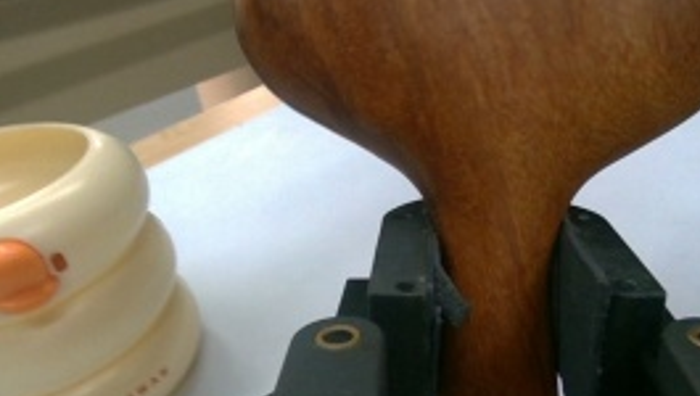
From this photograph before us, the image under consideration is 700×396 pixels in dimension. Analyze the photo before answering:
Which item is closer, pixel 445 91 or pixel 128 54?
pixel 445 91

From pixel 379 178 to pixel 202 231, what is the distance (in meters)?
0.11

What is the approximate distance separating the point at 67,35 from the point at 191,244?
1.32m

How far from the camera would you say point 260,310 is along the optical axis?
280mm

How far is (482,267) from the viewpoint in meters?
0.09

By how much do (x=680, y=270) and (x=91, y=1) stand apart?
152.0cm

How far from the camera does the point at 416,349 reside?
74 mm

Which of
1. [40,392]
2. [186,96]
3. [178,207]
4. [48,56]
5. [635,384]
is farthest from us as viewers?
[186,96]

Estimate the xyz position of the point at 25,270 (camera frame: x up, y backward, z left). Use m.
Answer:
(-0.021, -0.178, 0.093)

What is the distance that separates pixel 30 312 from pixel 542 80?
167 mm

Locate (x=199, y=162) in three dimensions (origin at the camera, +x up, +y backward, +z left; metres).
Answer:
(0.025, -0.436, 0.106)

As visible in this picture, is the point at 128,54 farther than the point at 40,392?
Yes

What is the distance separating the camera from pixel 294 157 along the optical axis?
418 mm

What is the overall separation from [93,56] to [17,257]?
1.47m

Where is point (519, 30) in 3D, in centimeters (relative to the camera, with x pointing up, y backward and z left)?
(2.5, -8.6, -2.6)

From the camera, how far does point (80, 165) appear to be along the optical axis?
8.11 inches

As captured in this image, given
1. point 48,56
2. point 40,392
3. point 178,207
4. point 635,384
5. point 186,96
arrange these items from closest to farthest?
point 635,384 < point 40,392 < point 178,207 < point 48,56 < point 186,96

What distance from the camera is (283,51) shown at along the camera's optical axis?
0.308 feet

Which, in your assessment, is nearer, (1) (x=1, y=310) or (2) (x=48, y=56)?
(1) (x=1, y=310)

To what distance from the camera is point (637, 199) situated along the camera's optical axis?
30.7cm

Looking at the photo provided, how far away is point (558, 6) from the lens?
85 millimetres

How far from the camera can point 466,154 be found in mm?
89

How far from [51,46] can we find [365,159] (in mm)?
1297
